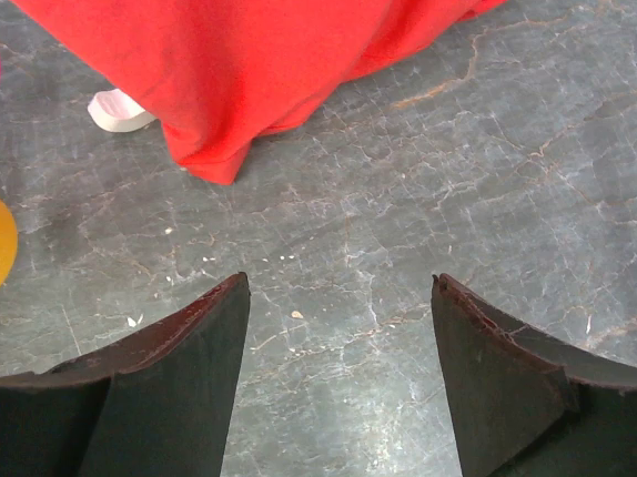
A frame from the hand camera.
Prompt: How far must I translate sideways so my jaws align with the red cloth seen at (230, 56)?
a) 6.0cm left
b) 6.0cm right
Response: a

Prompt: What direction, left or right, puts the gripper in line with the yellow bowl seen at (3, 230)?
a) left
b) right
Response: a

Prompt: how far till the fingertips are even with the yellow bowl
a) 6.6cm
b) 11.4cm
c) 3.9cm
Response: a

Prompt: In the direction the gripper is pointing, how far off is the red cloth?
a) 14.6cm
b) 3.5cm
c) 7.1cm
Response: a

